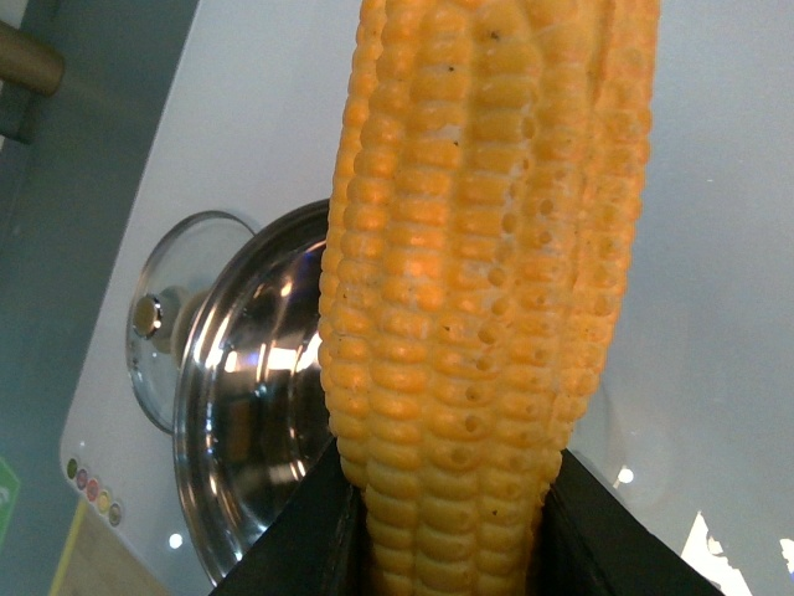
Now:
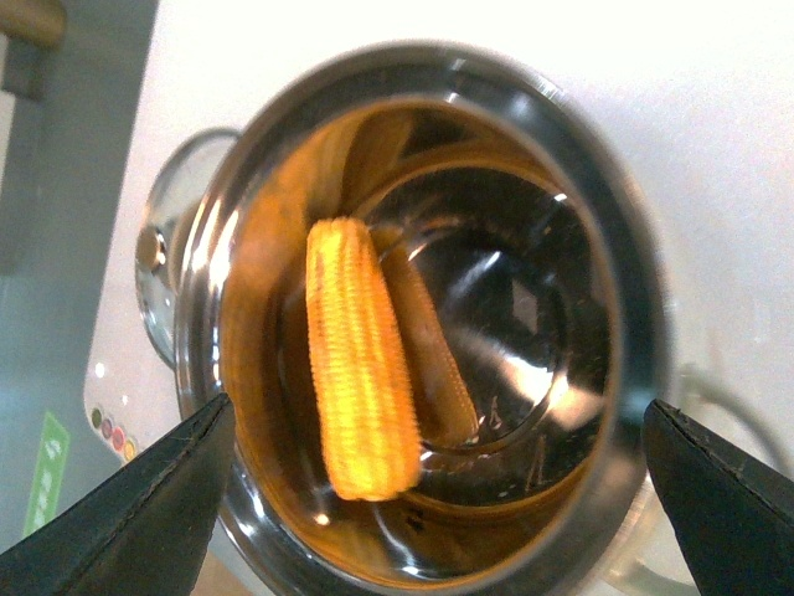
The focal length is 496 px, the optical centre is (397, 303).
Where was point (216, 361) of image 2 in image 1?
[209, 431]
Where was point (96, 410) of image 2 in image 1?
[72, 461]
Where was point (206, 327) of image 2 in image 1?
[202, 402]
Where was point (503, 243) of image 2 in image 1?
hidden
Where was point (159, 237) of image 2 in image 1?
[156, 306]
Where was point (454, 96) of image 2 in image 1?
hidden
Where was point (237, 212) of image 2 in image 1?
[233, 310]
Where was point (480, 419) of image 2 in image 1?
hidden
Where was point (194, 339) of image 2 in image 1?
[191, 413]
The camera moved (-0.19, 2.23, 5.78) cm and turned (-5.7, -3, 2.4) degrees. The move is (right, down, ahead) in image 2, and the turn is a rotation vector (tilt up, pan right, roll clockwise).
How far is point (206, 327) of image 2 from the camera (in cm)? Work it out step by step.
Match in image 1: (202, 402)
Lens distortion: small
Corrected for the turn = (202, 402) rotated by (5.7, 3, -2.4) degrees = (237, 357)
Shift in x = 237 - 206 = 31 px
Pixels from centre = 237 - 397 = -160 px
Depth = (focal length × move right - pixels from centre × move ahead) / shift = (496 × (-0.19) - (-160) × 5.78) / 31 = (-94.24 - (-924.8)) / 31 = 830.56 / 31 = 26.8 cm
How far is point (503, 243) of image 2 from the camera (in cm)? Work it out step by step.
Match in image 1: hidden, so can't triangulate
Estimated depth ≈ 27.9 cm
